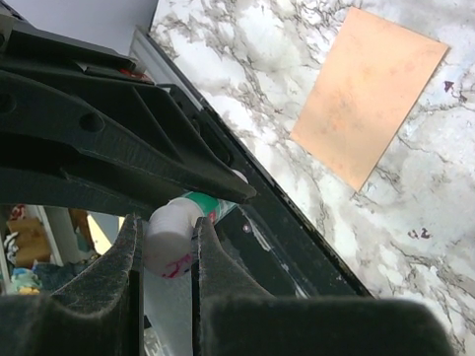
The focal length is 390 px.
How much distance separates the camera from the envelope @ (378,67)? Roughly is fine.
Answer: Looks like 380 mm.
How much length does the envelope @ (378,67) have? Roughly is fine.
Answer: It comes to about 158 mm.
